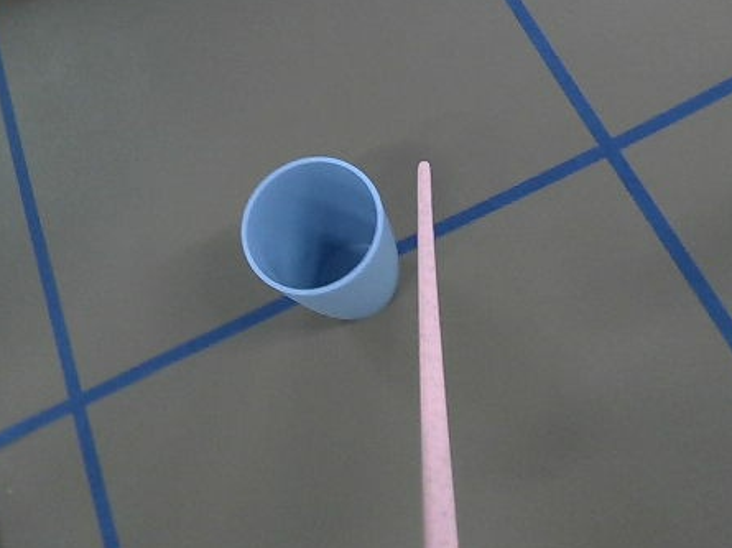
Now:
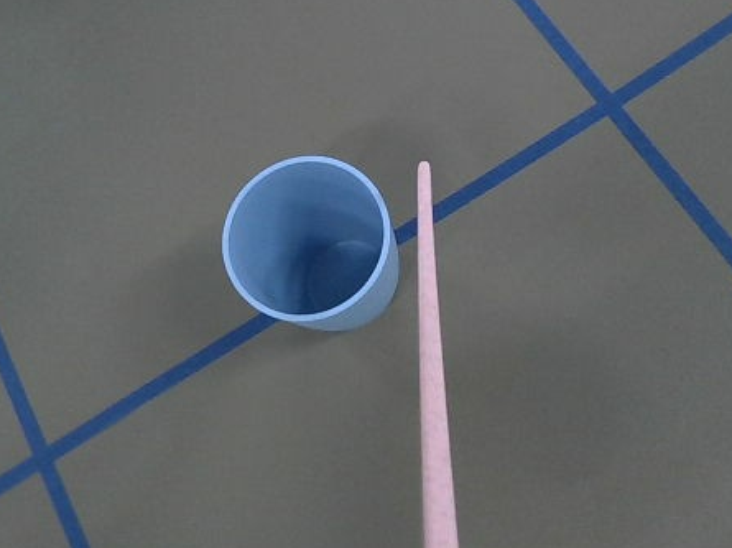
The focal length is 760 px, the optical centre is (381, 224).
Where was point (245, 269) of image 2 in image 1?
[260, 249]
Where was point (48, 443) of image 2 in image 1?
[83, 390]
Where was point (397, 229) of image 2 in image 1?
[400, 237]
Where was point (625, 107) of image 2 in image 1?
[623, 152]
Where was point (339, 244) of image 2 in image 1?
[353, 246]
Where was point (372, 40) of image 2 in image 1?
[407, 72]
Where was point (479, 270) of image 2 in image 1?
[473, 283]
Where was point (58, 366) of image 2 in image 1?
[101, 324]
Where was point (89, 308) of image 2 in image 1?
[134, 278]
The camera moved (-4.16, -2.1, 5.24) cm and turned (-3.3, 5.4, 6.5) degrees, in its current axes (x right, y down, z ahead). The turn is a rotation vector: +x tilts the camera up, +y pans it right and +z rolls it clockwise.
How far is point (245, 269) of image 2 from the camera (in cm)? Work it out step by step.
Same point in image 1: (260, 249)
Lens distortion: small
Without the rotation = (260, 249) rotated by (3.3, -5.4, -6.5) degrees = (187, 223)
Parallax in x = 187 − 245 = -58 px
Pixels from centre = 187 − 381 = -194 px
Depth = (focal length × move right − pixels from centre × move ahead) / parallax = (760 × (-4.16) − (-194) × 5.24) / (-58) = (-3161.6 − (-1016.56)) / (-58) = -2145.04 / (-58) = 37.0 cm
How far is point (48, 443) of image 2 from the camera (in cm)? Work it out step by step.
Same point in image 1: (83, 390)
Lens distortion: small
Without the rotation = (83, 390) rotated by (3.3, -5.4, -6.5) degrees = (21, 388)
Parallax in y = 388 − 443 = -55 px
Pixels from centre = 388 − 224 = 164 px
Depth = (focal length × move down − pixels from centre × move ahead) / parallax = (760 × (-2.1) − 164 × 5.24) / (-55) = (-1596 − 859.36) / (-55) = -2455.36 / (-55) = 44.6 cm
